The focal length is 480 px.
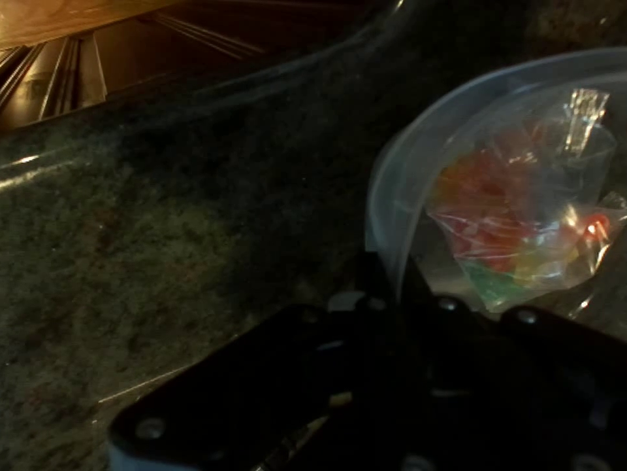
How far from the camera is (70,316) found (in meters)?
0.224

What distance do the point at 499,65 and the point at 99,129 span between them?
20.6 cm

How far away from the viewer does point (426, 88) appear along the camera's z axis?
0.820ft

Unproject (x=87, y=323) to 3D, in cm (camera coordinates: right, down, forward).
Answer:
(-11.0, 4.3, 22.9)

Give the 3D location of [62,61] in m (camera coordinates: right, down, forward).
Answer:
(-0.300, -0.208, 0.561)

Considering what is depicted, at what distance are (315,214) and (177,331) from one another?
96 mm

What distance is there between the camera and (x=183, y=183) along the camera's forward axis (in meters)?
0.219

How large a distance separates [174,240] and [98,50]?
1.557 ft

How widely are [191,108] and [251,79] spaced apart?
1.20 inches

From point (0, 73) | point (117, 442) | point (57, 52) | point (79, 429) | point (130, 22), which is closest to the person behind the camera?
point (117, 442)

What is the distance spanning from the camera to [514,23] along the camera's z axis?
0.835ft

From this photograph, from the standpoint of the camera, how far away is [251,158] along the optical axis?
8.95 inches

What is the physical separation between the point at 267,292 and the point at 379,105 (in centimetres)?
11.5

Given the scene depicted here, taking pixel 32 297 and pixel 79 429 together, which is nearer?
pixel 32 297

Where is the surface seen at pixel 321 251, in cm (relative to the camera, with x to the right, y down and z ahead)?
(0.4, 0.9, 26.8)

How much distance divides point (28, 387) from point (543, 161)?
0.848 feet

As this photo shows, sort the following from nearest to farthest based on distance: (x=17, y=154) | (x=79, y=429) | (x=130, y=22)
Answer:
(x=17, y=154) → (x=79, y=429) → (x=130, y=22)

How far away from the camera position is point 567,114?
192 mm

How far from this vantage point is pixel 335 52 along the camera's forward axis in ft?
0.739

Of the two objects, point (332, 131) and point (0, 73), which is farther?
point (0, 73)

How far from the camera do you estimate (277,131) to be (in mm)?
227

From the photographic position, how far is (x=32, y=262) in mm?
206

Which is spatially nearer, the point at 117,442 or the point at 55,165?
the point at 117,442
